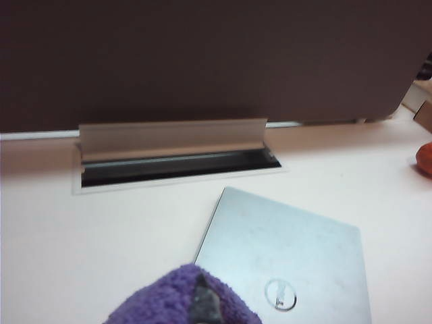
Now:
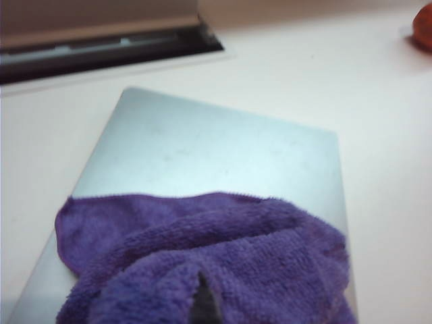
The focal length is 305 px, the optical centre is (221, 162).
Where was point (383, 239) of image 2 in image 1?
[393, 301]
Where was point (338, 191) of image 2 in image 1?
[361, 264]
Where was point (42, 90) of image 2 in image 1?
[175, 184]
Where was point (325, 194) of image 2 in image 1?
[353, 265]
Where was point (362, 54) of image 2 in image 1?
[377, 176]
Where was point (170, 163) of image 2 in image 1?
[255, 234]
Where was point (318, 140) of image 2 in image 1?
[347, 231]
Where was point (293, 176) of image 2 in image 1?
[331, 251]
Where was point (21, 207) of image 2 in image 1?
[172, 251]
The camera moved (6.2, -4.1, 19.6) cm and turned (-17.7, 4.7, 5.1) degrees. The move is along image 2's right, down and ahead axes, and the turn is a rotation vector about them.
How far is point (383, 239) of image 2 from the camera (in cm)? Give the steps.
Same point in image 1: (393, 301)
Lens distortion: small
Without the rotation = (393, 301) rotated by (17.7, -4.7, -5.1) degrees = (356, 183)
Parallax in y = 183 − 239 = -56 px
Pixels from centre = 183 − 162 = 21 px
Depth = (focal length × move down − pixels from centre × move ahead) / parallax = (305 × (-4.1) − 21 × 19.6) / (-56) = (-1250.5 − 411.6) / (-56) = -1662.1 / (-56) = 29.7 cm
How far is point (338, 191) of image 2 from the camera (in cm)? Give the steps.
Same point in image 1: (361, 264)
Lens distortion: small
Without the rotation = (361, 264) rotated by (17.7, -4.7, -5.1) degrees = (330, 154)
Parallax in y = 154 − 191 = -37 px
Pixels from centre = 154 − 162 = -8 px
Depth = (focal length × move down − pixels from centre × move ahead) / parallax = (305 × (-4.1) − (-8) × 19.6) / (-37) = (-1250.5 − (-156.8)) / (-37) = -1093.7 / (-37) = 29.6 cm
